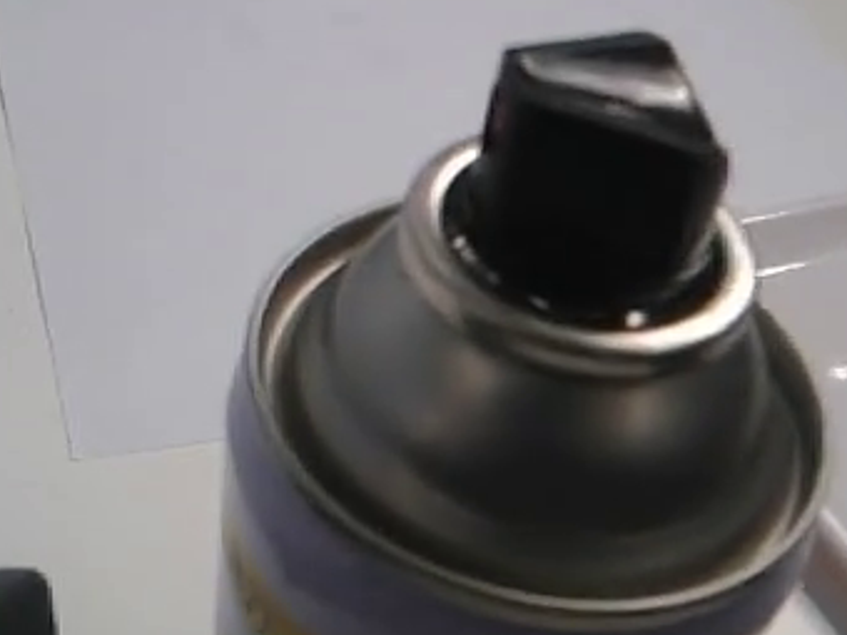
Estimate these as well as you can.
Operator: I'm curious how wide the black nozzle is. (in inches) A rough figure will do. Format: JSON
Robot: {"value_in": 1}
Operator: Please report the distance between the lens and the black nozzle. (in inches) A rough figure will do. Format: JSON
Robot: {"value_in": 4}
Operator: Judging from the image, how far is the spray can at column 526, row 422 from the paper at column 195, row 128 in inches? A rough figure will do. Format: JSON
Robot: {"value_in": 11}
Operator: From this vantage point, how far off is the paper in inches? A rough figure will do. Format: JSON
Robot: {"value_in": 14}
